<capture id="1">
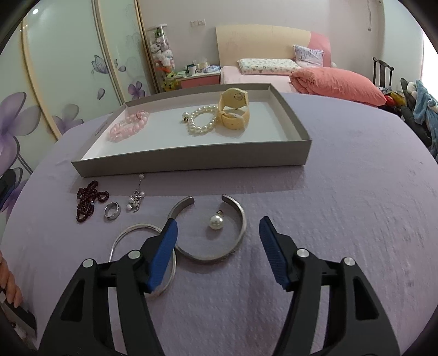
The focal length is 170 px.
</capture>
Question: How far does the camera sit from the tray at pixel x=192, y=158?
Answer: ~17.3 centimeters.

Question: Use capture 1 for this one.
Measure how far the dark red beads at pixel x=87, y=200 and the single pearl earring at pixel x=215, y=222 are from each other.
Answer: ~16.8 centimeters.

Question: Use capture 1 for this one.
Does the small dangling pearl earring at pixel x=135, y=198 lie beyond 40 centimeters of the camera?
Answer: No.

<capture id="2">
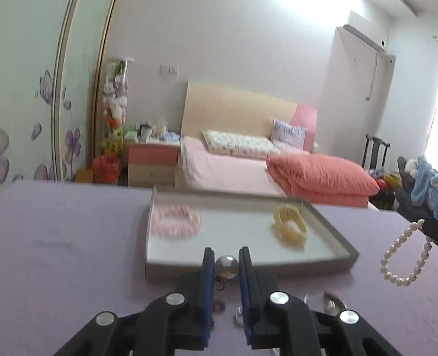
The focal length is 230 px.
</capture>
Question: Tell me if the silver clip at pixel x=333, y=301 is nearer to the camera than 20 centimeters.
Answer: No.

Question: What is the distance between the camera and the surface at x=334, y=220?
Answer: ~49.1 centimeters.

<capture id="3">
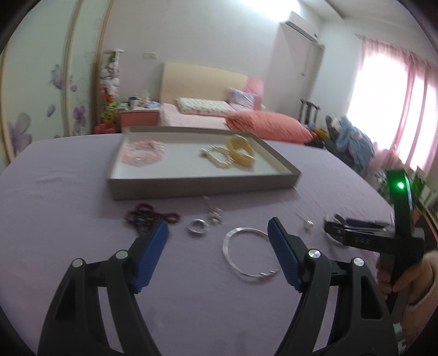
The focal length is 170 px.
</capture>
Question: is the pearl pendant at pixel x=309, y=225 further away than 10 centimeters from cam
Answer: Yes.

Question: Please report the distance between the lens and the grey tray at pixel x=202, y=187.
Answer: ~22.9 centimeters.

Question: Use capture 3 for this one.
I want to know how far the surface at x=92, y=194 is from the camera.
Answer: ~18.9 centimeters.

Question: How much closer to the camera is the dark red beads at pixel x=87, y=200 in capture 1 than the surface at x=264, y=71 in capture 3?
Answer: 198.6 centimeters.

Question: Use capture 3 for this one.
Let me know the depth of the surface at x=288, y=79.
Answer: ~234.1 centimeters.

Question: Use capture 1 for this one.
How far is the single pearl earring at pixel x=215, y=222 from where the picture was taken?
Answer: ~13.5 centimeters.

